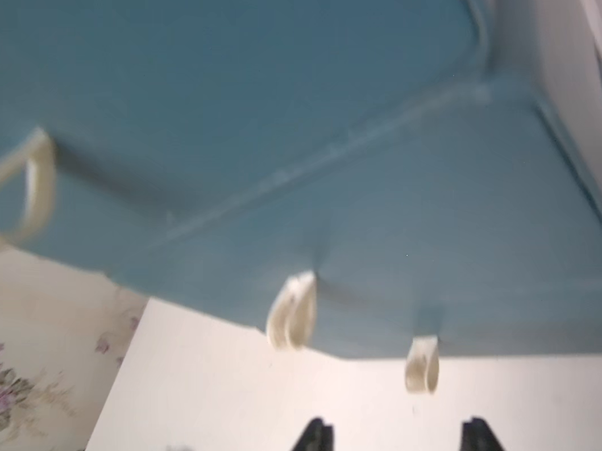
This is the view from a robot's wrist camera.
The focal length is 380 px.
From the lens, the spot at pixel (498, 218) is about 7.3 centimetres away.
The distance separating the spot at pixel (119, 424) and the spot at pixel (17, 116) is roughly 50.8 centimetres.
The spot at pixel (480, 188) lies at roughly 6.6 centimetres from the camera.
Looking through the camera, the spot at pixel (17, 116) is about 8.5 centimetres away.
